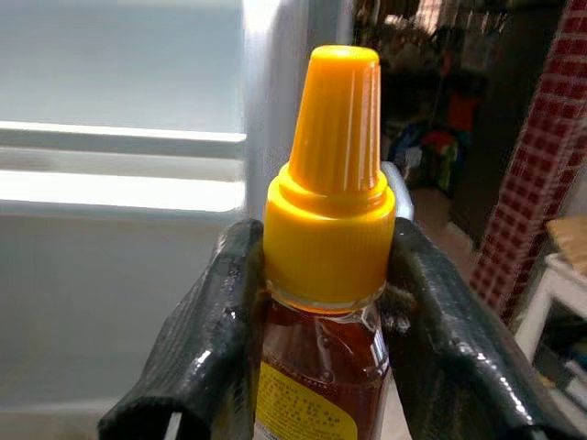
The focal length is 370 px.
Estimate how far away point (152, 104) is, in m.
0.248
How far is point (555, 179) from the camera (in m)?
0.944
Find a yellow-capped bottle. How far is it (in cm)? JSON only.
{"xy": [331, 202], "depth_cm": 7.0}
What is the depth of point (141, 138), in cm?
20.8
